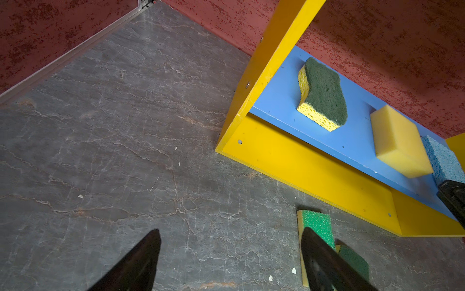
If a banner gradually covered the image from the top down, which of the green-topped sponge at (317, 220) or the yellow sponge at (399, 148) would be hidden first? -> The yellow sponge.
Suppose a caption reads 'the scourer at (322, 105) appears on the right side of the yellow sponge at (399, 148)'. Is the caption correct? -> No.
If y grows downward from the top of the photo, does the green-topped sponge at (317, 220) have a bigger y than the yellow sponge at (399, 148)? -> Yes.
False or true: from the camera, it is false that the scourer is right of the yellow sponge at (399, 148)? -> True.
